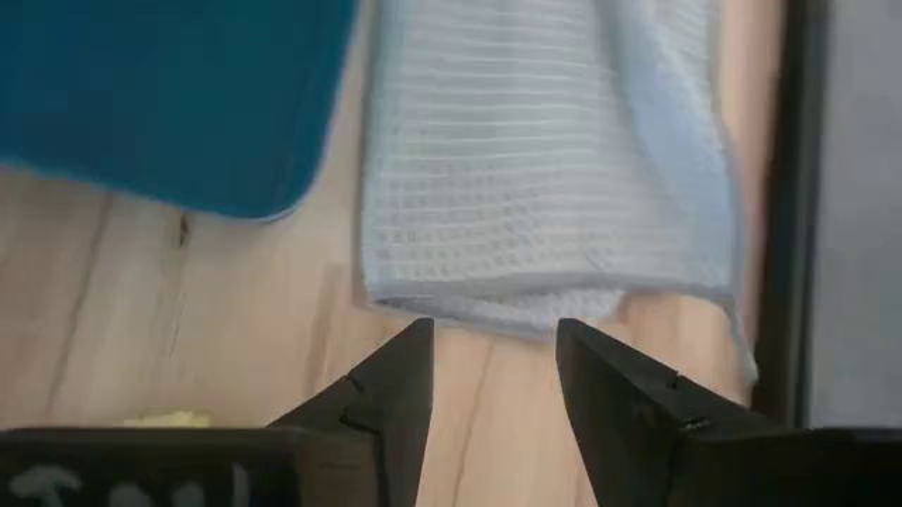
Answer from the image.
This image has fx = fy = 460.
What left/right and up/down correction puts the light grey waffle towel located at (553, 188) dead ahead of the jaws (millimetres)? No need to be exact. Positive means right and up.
[36, 8]
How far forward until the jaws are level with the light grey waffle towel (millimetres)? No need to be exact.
127
